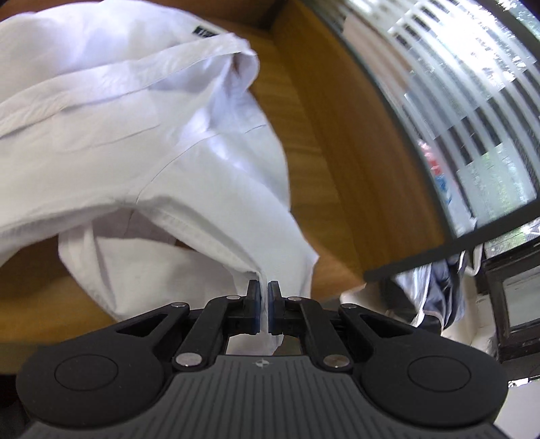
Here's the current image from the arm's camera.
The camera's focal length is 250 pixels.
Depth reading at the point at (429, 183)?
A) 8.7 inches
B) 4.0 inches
A
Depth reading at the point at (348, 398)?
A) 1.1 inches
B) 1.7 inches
B
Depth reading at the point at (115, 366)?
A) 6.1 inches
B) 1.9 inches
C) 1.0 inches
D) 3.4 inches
B
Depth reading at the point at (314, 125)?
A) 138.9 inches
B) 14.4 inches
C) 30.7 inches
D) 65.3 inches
B
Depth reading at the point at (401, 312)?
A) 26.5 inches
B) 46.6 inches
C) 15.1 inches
C
